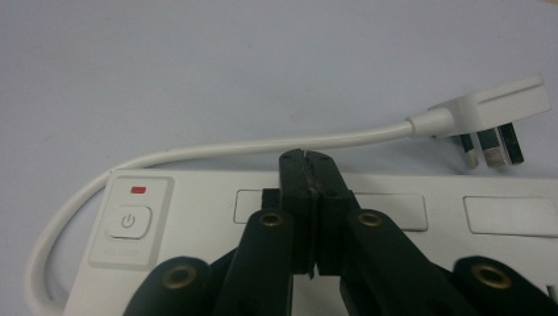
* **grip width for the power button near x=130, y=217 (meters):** 0.013
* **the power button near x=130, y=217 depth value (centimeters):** 11.8
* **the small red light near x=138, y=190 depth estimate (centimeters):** 12.3
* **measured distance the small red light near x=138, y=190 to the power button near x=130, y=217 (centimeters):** 1.2
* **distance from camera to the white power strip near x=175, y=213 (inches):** 4.7
